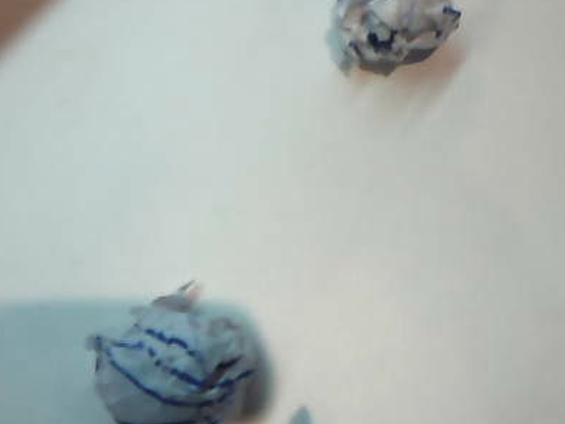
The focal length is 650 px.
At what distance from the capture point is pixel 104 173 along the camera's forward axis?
177mm

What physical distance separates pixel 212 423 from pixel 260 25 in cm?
11.1

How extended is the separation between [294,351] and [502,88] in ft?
0.314

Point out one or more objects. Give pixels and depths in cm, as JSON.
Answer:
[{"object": "paper ball", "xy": [170, 369], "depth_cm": 13.6}]

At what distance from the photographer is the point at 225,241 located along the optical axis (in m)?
0.173

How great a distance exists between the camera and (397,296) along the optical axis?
0.172 metres

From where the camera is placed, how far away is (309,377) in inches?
6.53

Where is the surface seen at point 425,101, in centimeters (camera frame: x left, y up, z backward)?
(-4.1, 3.2, -18.6)

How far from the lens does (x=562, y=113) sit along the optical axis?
0.614 feet

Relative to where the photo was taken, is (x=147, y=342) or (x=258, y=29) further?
(x=258, y=29)

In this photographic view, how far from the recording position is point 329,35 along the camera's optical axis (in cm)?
19.0

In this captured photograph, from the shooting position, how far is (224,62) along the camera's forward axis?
18.6 centimetres

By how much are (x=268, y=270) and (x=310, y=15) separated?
0.252 ft

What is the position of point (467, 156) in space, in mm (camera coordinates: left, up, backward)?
(-52, 16, -182)

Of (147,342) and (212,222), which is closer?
(147,342)

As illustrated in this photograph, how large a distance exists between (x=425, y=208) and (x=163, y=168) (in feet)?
0.237

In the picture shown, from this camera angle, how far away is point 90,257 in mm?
171
